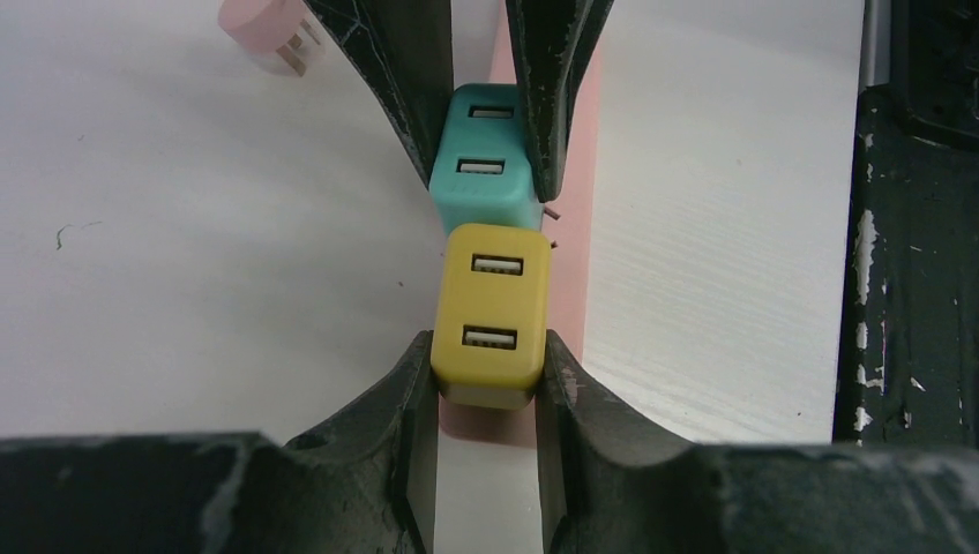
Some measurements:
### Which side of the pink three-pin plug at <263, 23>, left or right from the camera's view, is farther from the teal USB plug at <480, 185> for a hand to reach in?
left

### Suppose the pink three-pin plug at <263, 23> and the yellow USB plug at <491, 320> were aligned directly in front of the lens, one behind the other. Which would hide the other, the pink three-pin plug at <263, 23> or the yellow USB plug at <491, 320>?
the yellow USB plug

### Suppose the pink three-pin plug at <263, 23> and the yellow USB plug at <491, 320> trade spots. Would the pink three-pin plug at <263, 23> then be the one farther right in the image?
yes

